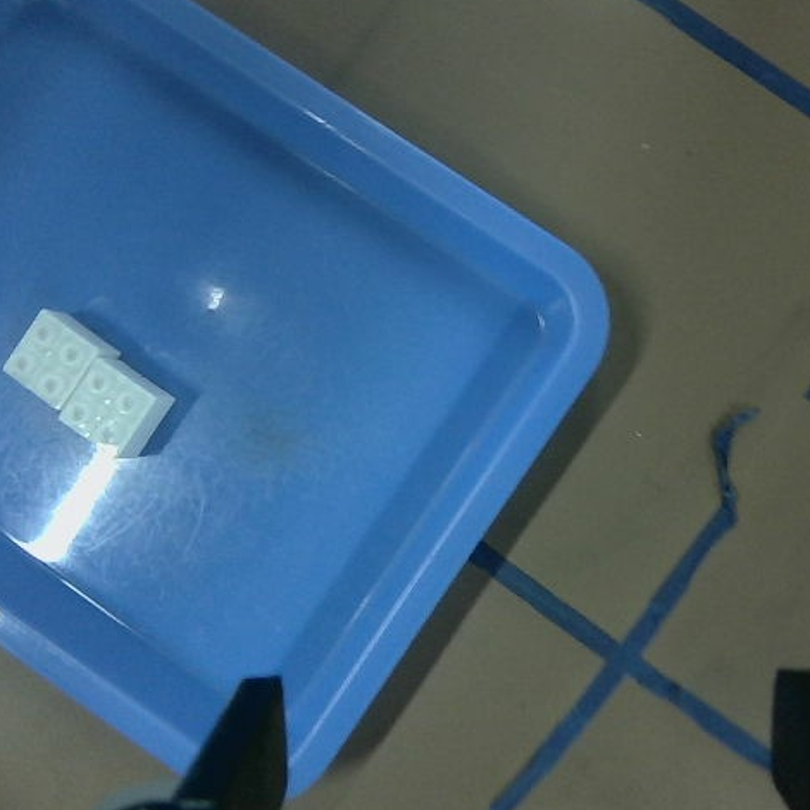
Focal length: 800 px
**Question:** how wide the block @ <57, 348> is?
**Answer:** 32 mm

**Question:** Please determine how far apart the tray @ <371, 342> and the block @ <57, 348> are.
**Answer:** 134 mm

